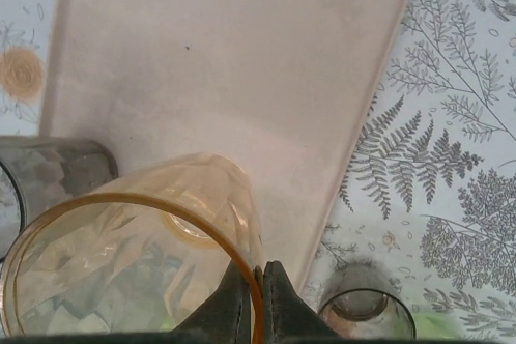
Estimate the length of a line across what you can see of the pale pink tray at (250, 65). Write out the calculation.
Real size: about 27.5 cm
Opposite edges: (56, 15), (359, 129)
Size in pixels = sqrt((359 - 56)^2 + (129 - 15)^2) = 324 px
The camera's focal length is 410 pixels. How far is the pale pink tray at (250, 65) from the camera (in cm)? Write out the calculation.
Depth = focal length * real size / size in pixels = 410 * 27.5 / 324 = 34.8 cm
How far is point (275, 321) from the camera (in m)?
0.09
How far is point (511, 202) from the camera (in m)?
0.33
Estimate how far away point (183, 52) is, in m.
0.34
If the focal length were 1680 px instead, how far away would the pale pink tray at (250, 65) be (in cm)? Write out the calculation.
Depth = focal length * real size / size in pixels = 1680 * 27.5 / 324 = 142.6 cm
